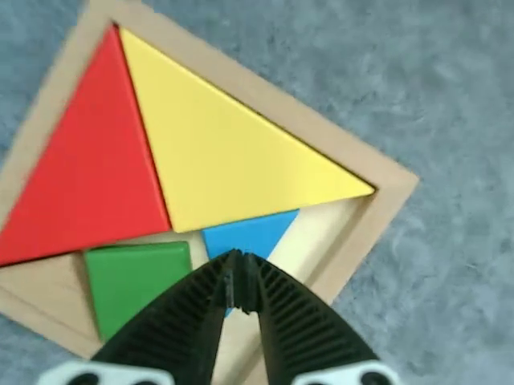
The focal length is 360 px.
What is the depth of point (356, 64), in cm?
12.7
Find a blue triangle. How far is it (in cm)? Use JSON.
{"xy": [245, 233], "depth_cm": 12.7}
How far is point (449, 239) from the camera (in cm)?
13.5
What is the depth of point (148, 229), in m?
0.126
